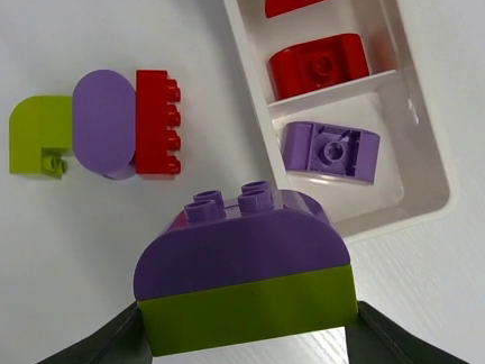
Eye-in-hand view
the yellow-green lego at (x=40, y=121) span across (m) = 0.04
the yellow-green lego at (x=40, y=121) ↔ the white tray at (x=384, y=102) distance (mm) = 217
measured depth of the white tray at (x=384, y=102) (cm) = 29
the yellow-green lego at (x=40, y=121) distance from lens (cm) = 26
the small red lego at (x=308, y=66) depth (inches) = 11
